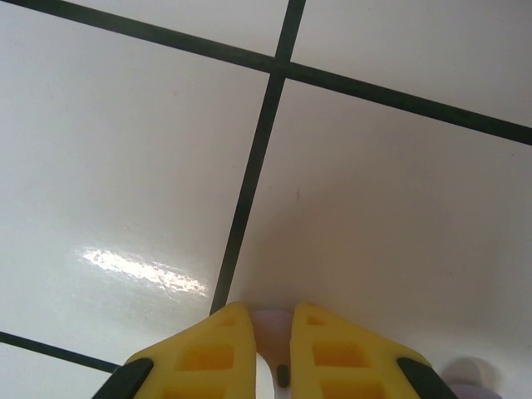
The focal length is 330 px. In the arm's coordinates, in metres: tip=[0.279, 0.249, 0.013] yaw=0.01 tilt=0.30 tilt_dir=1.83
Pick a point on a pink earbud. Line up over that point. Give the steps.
Pink earbud: pixel (271, 329)
Going straight down, the gripper lands at: (273, 318)
Gap right in the picture ≈ -0.001 m
Gap up in the picture ≈ -0.001 m
Picture right, in the arm's axes = (cos(yaw), sin(yaw)) = (cos(0.01), sin(0.01)) = (1.000, 0.010)
Picture up, in the arm's axes = (-sin(yaw), cos(yaw)) = (-0.010, 1.000)
Move = gap right × picture right + gap up × picture up = -0.001 × (1.000, 0.010) + (-0.001) × (-0.010, 1.000) = (-0.001, -0.001) m
New position = tip + move = (0.279, 0.249) + (-0.001, -0.001) = (0.278, 0.248) m
Distance to move = √((-0.001)² + (-0.001)²) = 0.001 m
Lined up before moving (within 0.02 m)? 0.001 < 0.02, so yes
